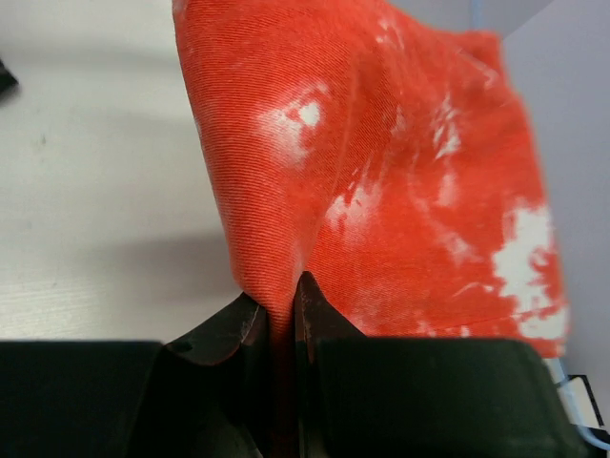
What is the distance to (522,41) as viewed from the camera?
813mm

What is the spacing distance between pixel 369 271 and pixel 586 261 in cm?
75.7

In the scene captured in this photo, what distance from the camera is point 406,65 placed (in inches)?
6.20

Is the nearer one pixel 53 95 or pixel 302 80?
pixel 302 80

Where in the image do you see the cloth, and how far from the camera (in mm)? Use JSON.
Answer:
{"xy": [381, 172], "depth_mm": 167}

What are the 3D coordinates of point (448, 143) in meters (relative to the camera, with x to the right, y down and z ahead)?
(0.075, -0.047, 0.190)

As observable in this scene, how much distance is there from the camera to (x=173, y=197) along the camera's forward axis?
419 mm

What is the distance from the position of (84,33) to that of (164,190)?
206mm

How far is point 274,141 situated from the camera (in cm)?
11.0

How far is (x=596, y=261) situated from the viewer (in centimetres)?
70.3

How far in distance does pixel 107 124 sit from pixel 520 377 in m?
0.459

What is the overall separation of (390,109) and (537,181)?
12.4 centimetres

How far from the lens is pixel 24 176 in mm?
350

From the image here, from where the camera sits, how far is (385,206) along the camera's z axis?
0.175 metres

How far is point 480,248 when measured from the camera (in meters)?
0.202

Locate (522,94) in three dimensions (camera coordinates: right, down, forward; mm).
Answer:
(489, -309, 813)

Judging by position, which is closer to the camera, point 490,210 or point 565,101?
point 490,210

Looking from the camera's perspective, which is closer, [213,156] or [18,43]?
[213,156]
